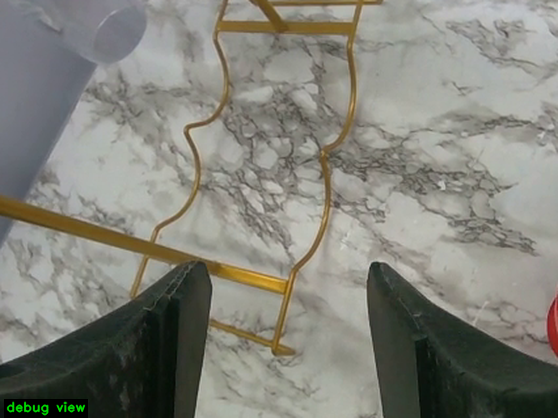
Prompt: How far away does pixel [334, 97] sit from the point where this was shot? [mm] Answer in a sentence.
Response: Pixel [334, 97] lies at roughly 491 millimeters from the camera.

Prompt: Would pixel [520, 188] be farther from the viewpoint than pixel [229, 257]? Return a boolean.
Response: False

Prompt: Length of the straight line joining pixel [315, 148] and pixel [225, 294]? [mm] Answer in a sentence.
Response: The distance from pixel [315, 148] to pixel [225, 294] is 162 millimeters.

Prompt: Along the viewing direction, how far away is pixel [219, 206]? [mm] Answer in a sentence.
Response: Judging by eye, pixel [219, 206] is 520 millimeters from the camera.

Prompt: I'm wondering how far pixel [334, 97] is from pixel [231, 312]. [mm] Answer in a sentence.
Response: Measured in 3D, the distance from pixel [231, 312] to pixel [334, 97] is 226 millimeters.

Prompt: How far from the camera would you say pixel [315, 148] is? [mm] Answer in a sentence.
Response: Pixel [315, 148] appears at a camera distance of 487 millimeters.

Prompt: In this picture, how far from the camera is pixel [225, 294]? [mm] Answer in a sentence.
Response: Along the camera's viewing axis, pixel [225, 294] is 491 millimeters out.

